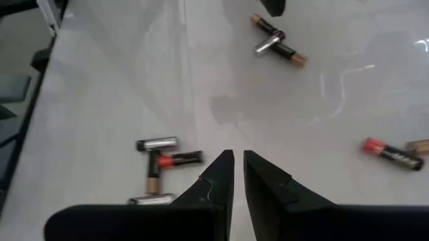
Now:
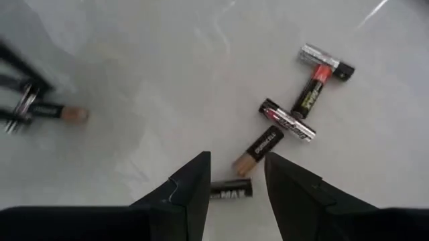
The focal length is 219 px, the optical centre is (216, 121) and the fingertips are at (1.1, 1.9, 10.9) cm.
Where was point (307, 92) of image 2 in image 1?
out of view
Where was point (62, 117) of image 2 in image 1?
[292, 57]
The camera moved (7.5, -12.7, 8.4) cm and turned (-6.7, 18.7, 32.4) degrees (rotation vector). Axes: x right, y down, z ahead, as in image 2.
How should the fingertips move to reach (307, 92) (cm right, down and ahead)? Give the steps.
Same point in image 1: out of view, so can't triangulate
Depth by eye: about 18.2 cm
Right of the camera = (x - centre x) * depth / focal length = (307 - 216) * 18.2 / 219 = 7.6 cm
Down from the camera = (y - centre y) * depth / focal length = (92 - 121) * 18.2 / 219 = -2.4 cm
From the fingertips = (right, down, depth) - fingertips = (7.6, -2.4, 18.2) - (1.1, 1.9, 10.9) = (6.5, -4.3, 7.3) cm
Between the fingers? no
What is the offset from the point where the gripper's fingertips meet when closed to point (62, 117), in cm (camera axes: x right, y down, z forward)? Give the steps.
Same point in image 1: (292, 57)
Lens distortion: small
With the camera's turn undone = (292, 57) rotated by (6.7, -18.7, -32.4) degrees = (170, 20)
Disparity in x = 170 - 62 = 108 px
Pixels from centre = 170 - 216 = -46 px
Depth = (focal length * move right - pixels from centre * move ahead) / disparity = (219 * 7.5 - (-46) * 8.4) / 108 = (1642.5 - (-386.4)) / 108 = 2028.9 / 108 = 18.8 cm
Right of the camera = (x - centre x) * depth / focal length = (62 - 216) * 18.8 / 219 = -13.2 cm
Down from the camera = (y - centre y) * depth / focal length = (117 - 121) * 18.8 / 219 = -0.3 cm
From the fingertips = (right, down, depth) - fingertips = (-13.2, -0.3, 18.8) - (1.1, 1.9, 10.9) = (-14.3, -2.2, 7.9) cm
Between the fingers? no
